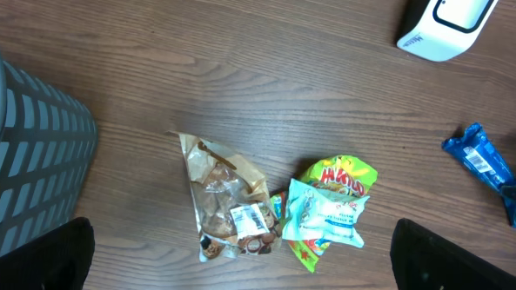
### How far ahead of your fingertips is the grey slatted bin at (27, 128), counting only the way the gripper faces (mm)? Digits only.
109

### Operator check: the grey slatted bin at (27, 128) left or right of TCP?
left

